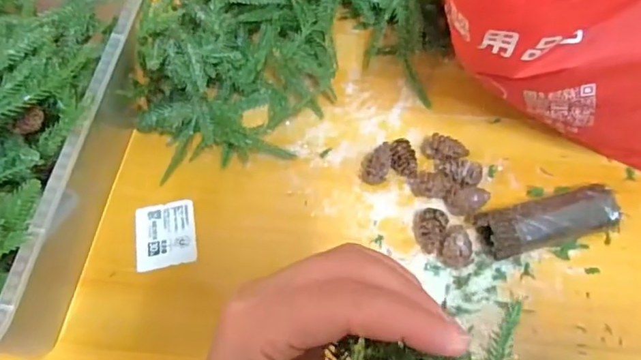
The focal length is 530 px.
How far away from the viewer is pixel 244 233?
440 mm

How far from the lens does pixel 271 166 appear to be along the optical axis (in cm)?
46.8

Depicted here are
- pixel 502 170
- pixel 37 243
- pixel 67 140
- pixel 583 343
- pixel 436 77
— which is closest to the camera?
pixel 37 243

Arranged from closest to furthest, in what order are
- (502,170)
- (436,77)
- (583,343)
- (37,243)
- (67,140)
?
1. (37,243)
2. (67,140)
3. (583,343)
4. (502,170)
5. (436,77)

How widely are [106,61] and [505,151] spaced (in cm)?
33.3

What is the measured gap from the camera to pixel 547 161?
46.3cm

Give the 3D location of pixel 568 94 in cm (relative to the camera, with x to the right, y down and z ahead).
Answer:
(18.4, -6.4, 39.3)

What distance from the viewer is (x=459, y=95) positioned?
1.650 ft

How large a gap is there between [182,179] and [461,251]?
0.812 ft

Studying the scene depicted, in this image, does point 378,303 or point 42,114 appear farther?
point 42,114

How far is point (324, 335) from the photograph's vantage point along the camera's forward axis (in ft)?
0.557

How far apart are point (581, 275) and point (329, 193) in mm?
209

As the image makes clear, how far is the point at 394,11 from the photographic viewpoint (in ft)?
1.665

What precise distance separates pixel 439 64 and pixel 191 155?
26.0 cm

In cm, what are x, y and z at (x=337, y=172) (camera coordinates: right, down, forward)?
(1.5, -0.6, 46.3)

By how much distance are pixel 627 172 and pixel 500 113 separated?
11.6 centimetres

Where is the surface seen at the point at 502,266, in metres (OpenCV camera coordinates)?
(0.142, 0.067, 0.413)

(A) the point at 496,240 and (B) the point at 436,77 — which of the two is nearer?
(A) the point at 496,240

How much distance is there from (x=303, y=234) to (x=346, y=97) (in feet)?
0.491

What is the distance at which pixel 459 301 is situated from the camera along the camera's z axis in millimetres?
401

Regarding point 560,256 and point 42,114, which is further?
point 560,256

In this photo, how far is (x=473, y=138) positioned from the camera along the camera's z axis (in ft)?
1.560

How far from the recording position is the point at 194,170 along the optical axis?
0.477 meters
